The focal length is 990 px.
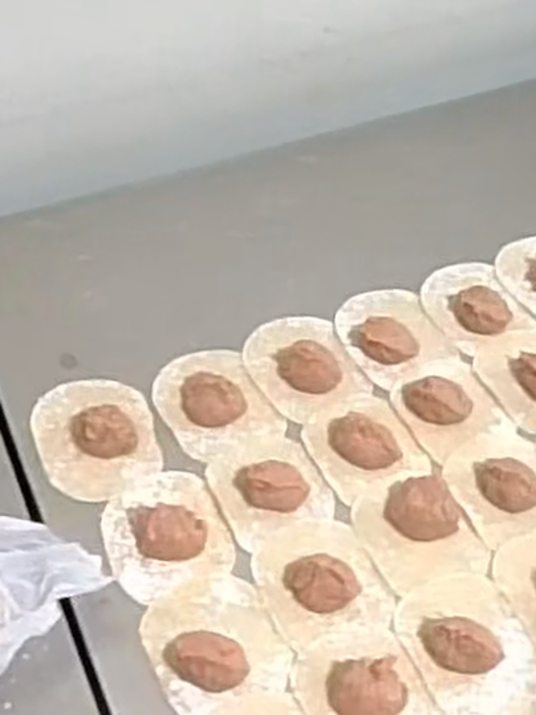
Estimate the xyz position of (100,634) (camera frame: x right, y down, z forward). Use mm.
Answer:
(-95, 158, 566)

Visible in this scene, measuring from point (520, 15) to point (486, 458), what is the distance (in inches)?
16.63

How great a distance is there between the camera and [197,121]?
0.799m

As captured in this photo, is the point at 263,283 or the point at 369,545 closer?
the point at 369,545

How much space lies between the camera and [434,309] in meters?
0.711

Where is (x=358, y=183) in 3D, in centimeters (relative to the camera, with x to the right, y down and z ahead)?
(7.2, -13.7, 77.8)

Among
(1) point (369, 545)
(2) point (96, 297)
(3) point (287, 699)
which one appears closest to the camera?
(3) point (287, 699)

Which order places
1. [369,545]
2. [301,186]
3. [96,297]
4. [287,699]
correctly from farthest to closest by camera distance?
[301,186]
[96,297]
[369,545]
[287,699]

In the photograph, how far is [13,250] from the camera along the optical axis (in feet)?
2.366

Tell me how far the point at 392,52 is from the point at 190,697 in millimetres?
529

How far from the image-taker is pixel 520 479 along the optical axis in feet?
2.025

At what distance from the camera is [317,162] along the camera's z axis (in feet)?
2.559

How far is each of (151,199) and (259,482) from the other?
25.3 cm

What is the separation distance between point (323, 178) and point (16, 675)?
0.430 meters

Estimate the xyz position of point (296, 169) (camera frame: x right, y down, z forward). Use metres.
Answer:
(0.023, -0.148, 0.778)

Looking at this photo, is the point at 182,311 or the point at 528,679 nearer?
the point at 528,679

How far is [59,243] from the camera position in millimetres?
722

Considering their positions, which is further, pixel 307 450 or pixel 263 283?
pixel 263 283

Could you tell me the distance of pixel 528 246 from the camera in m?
0.742

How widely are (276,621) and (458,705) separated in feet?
0.371

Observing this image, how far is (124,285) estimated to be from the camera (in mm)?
706

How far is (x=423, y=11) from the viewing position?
803 millimetres

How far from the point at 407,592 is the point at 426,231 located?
302 millimetres
